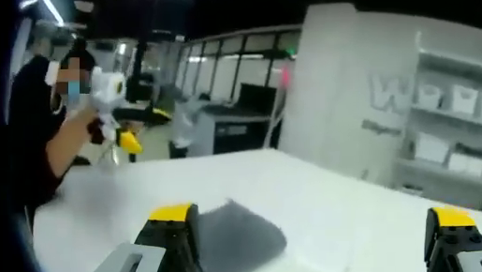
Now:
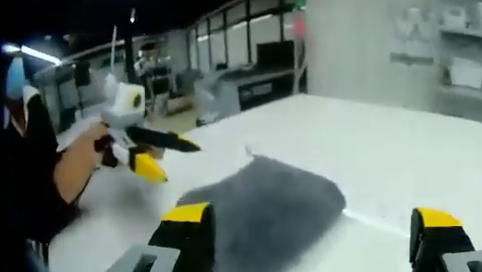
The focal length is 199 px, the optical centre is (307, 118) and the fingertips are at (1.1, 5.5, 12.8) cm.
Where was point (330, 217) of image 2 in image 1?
[273, 252]
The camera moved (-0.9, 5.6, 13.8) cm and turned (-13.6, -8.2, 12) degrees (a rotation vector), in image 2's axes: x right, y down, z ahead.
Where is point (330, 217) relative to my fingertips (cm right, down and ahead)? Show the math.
In image 1: (273, 252)
Lens distortion: too large to triangulate
Depth ≈ 25.0 cm
Right of the camera ≈ 3.3 cm
Down from the camera ≈ 13.5 cm
From the fingertips = (right, down, depth) - fingertips = (3.3, 13.5, 25.0) - (1.1, 5.5, 12.8) = (2.2, 8.0, 12.2) cm
Between the fingers? no
